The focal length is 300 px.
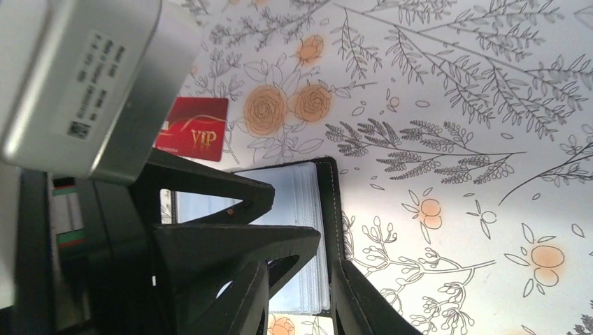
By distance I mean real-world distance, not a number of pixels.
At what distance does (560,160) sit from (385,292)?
0.381 feet

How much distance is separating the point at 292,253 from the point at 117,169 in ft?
0.251

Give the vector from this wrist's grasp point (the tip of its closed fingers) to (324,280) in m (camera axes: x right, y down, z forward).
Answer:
(0.016, 0.038, 0.100)

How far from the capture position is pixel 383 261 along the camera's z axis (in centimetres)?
18.4

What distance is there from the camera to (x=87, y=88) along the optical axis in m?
0.063

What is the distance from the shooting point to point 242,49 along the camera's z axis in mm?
244

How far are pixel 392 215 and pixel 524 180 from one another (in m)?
0.070

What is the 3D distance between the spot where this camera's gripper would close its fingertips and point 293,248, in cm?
3.2

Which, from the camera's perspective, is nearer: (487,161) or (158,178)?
(158,178)

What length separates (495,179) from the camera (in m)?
0.159

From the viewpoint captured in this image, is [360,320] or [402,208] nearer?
[360,320]

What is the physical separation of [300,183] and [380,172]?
5.3 centimetres

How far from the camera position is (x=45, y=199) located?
3.58 inches

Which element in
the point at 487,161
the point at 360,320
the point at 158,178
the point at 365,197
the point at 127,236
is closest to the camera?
the point at 360,320

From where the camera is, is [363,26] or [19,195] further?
[363,26]

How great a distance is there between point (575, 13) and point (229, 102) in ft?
0.720

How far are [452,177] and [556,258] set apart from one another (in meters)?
0.060

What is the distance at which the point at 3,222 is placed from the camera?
0.277 feet

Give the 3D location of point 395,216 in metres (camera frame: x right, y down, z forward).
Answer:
(0.059, 0.028, 0.182)

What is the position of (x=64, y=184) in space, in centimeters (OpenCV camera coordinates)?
(-7.6, 0.5, 9.7)

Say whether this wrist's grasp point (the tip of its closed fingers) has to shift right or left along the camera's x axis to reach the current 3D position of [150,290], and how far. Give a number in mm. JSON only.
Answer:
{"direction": "left", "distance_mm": 44}

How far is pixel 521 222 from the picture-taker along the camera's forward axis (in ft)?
0.502

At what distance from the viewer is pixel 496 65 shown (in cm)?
16.2

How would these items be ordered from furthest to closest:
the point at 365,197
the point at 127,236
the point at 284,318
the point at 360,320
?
1. the point at 284,318
2. the point at 365,197
3. the point at 127,236
4. the point at 360,320

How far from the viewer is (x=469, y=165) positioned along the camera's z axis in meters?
0.165

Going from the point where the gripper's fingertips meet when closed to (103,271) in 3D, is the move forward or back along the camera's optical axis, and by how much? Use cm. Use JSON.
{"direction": "back", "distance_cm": 1.9}

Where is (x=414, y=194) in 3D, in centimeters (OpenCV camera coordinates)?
(6.9, 1.4, 17.8)
